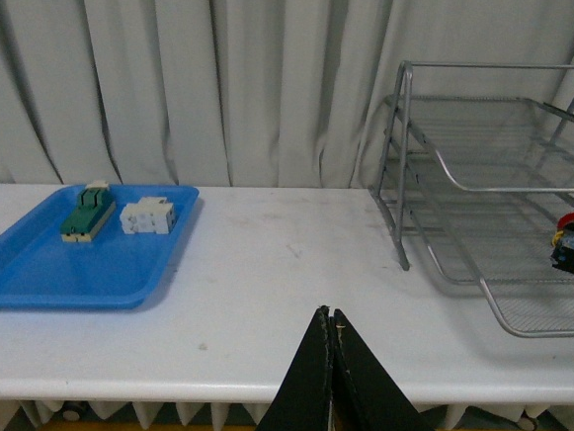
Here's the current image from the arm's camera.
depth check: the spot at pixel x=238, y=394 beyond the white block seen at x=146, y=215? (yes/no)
No.
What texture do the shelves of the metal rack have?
The shelves have a fine wire mesh texture.
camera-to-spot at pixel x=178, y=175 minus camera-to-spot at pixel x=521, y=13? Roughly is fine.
Around 16cm.
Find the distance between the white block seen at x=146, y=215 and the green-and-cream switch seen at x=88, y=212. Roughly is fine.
Around 10cm.
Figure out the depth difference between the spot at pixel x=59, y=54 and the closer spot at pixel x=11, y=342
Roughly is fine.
Around 21cm.
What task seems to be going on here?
A robot seems to be sorting or moving small electrical-looking parts between a blue tray and a wire rack.
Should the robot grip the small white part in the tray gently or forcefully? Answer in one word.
Gently
